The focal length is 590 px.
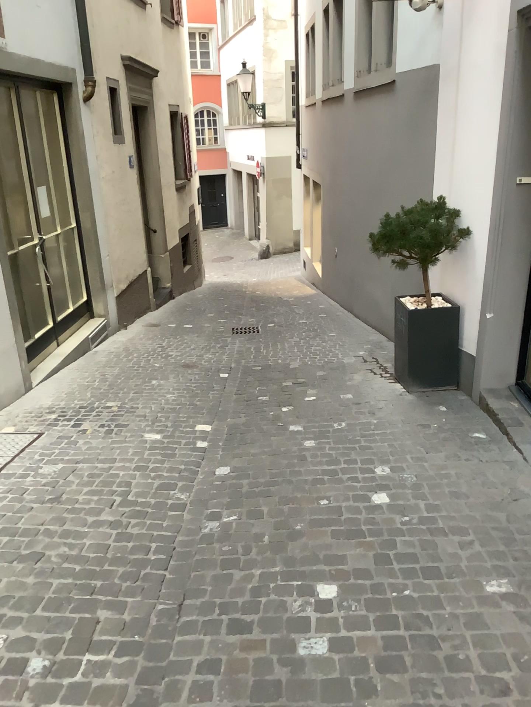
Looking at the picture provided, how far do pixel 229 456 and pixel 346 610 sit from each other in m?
1.62

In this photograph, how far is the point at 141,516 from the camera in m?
2.99

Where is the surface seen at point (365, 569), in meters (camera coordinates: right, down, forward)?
(0.41, 0.92, 2.48)

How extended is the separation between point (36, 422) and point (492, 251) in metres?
3.44

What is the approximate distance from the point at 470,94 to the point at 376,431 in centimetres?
254

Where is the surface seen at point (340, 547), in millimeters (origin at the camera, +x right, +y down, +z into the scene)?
(331, 881, 2658)

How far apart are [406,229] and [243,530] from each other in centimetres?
283

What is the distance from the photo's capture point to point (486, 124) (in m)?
3.90

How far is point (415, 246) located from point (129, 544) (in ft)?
9.96

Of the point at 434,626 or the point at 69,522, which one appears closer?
the point at 434,626

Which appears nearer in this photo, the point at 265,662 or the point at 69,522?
the point at 265,662

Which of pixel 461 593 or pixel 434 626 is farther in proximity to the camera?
pixel 461 593

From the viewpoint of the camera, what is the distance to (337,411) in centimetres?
442

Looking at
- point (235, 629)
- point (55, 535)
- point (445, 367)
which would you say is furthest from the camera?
point (445, 367)

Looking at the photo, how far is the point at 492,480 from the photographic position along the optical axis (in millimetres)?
3191

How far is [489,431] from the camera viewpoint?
12.7 ft

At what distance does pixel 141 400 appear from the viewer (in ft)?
15.6

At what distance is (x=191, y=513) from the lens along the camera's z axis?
9.92ft

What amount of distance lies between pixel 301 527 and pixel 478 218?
2.50m

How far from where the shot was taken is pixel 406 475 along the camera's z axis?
3318 mm

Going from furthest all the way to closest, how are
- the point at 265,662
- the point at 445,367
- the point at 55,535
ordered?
the point at 445,367 > the point at 55,535 > the point at 265,662

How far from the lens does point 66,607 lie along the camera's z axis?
2.32m

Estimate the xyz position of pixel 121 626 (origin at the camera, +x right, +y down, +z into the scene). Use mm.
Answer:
(-545, 1037, 2219)
